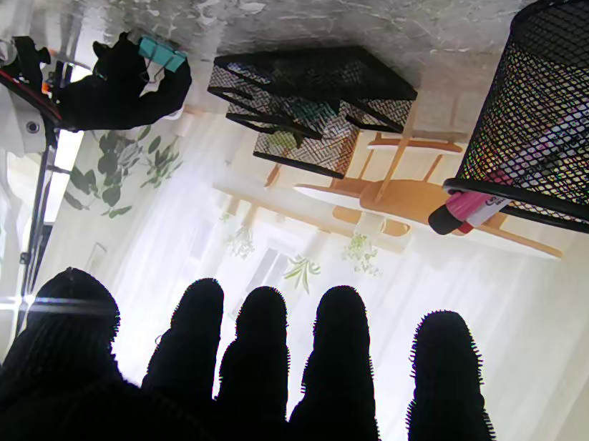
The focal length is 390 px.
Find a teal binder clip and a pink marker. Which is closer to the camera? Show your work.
Teal binder clip: at (162, 53), depth ≈ 46.8 cm
Pink marker: at (559, 146), depth ≈ 18.5 cm
Comparison: 18.5 < 46.8
Answer: pink marker
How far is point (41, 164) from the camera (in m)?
1.331
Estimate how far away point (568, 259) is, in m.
0.410
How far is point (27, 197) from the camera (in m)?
1.406
